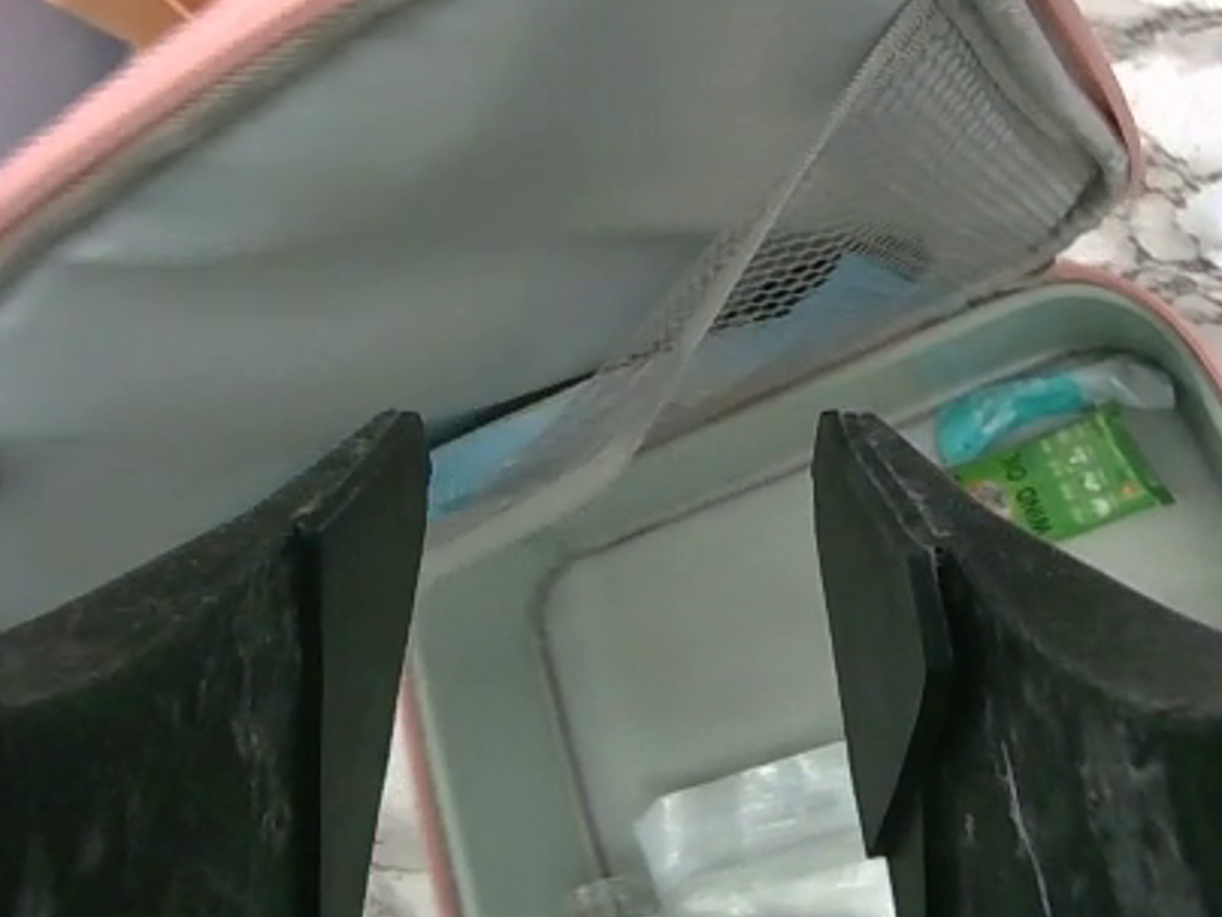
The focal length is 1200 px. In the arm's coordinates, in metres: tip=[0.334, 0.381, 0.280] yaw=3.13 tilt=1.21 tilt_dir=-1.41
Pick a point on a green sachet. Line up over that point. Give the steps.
Green sachet: pixel (1081, 476)
Where the gripper would land: (980, 562)
Gap right in the image ≈ 0.036 m
Gap up in the image ≈ 0.021 m
Image right, in the arm's axes = (cos(yaw), sin(yaw)) = (cos(3.13), sin(3.13)) = (-1.000, 0.012)
Image up, in the arm's axes = (-sin(yaw), cos(yaw)) = (-0.012, -1.000)
Move = gap right · image right + gap up · image up = 0.036 · (-1.000, 0.012) + 0.021 · (-0.012, -1.000) = (-0.036, -0.021) m
Target = tip + move = (0.334, 0.381) + (-0.036, -0.021) = (0.298, 0.360) m
Distance to move = √((-0.036)² + (-0.021)²) = 0.042 m
Lined up to begin with (within 0.02 m)? 0.042 ≥ 0.02, so no
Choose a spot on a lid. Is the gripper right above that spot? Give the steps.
Lid: pixel (706, 83)
Where the gripper would land: (980, 562)
Gap right in the image ≈ 0.010 m (measured parallel to the ground, though from here the point appears left of the landing spot)
Gap up in the image ≈ 0.048 m
Image right, in the arm's axes = (cos(yaw), sin(yaw)) = (cos(3.13), sin(3.13)) = (-1.000, 0.012)
Image up, in the arm's axes = (-sin(yaw), cos(yaw)) = (-0.012, -1.000)
Move = gap right · image right + gap up · image up = 0.010 · (-1.000, 0.012) + 0.048 · (-0.012, -1.000) = (-0.011, -0.048) m
Target = tip + move = (0.334, 0.381) + (-0.011, -0.048) = (0.323, 0.333) m
Distance to move = √((-0.011)² + (-0.048)²) = 0.049 m
Lined up (within 0.02 m)? 0.049 ≥ 0.02, so no
